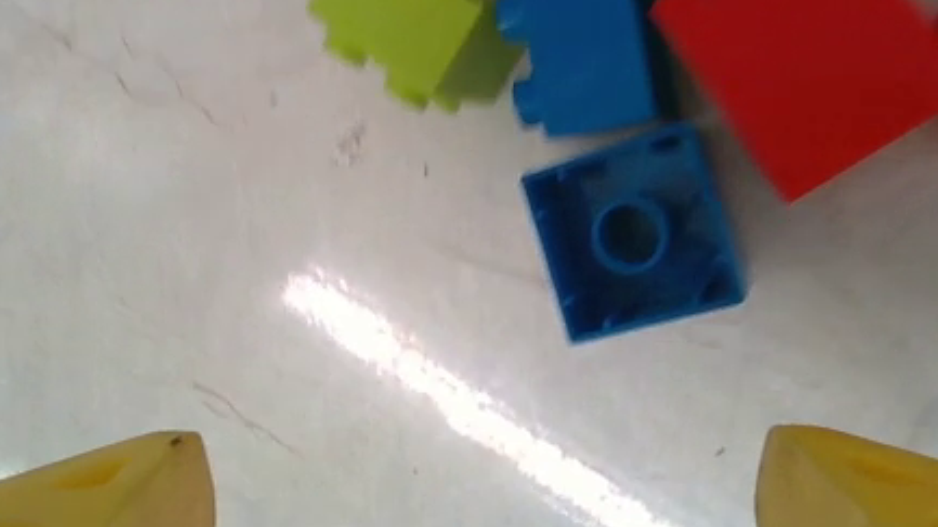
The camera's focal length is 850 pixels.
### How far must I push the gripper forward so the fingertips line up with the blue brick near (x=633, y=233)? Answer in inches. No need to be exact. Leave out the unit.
3

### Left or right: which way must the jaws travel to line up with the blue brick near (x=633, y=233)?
right

